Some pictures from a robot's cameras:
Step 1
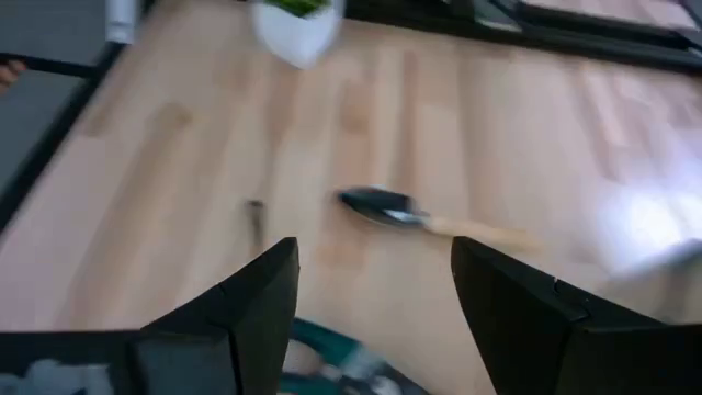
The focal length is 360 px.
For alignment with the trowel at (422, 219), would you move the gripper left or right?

Right, no doubt.

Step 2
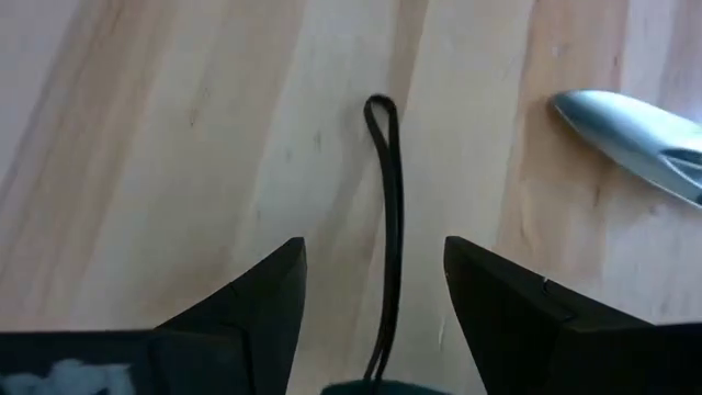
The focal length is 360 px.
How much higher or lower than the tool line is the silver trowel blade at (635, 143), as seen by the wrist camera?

Nudge it 0.027 m up.

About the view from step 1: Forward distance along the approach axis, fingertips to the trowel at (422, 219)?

Looks like 0.183 m.

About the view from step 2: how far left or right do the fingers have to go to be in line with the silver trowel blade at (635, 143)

Looks like 0.099 m to the right.

